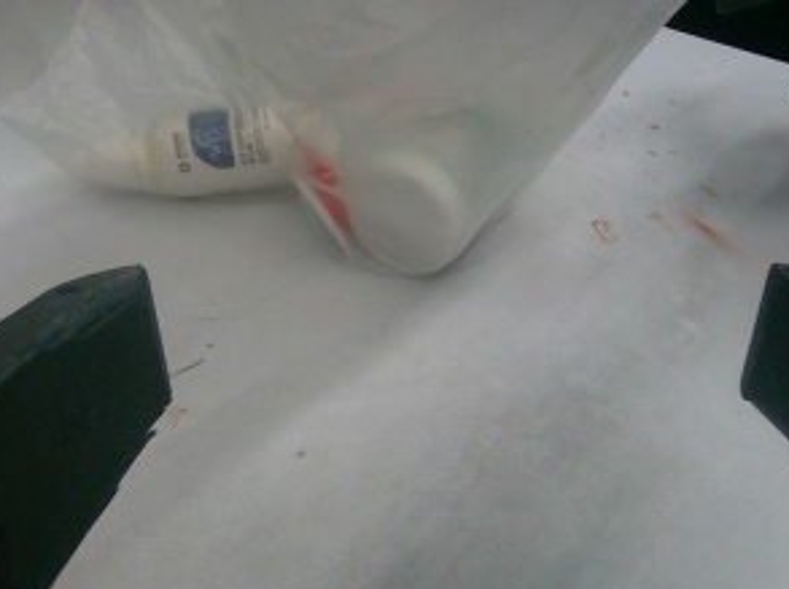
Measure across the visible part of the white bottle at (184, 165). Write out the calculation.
Physical span ≈ 2.8 cm
Endpoints: (179, 115), (187, 195)
Apparent span = √((187 - 179)² + (195 - 115)²) = 80 px
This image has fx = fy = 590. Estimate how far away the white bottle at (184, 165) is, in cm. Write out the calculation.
Distance from the camera = focal length · physical span / apparent span = 590 · 2.8 / 80 = 20.6 cm
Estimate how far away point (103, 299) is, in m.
0.072
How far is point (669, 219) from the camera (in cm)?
24.5
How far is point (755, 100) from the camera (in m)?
0.331
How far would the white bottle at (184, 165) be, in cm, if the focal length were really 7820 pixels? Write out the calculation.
Distance from the camera = focal length · physical span / apparent span = 7820 · 2.8 / 80 = 273.7 cm
